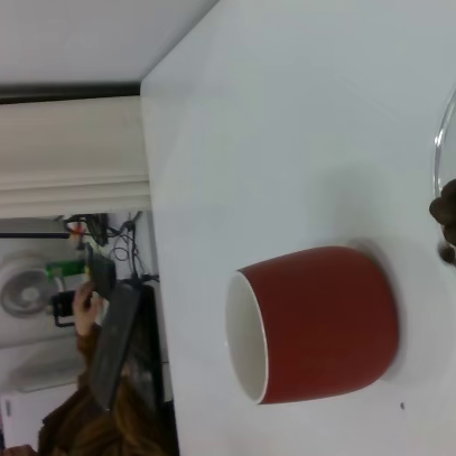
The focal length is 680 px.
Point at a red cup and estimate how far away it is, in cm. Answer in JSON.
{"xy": [310, 315], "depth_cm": 38.2}
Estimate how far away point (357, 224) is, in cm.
44.7
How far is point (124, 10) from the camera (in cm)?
66.5
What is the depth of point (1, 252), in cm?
291.6
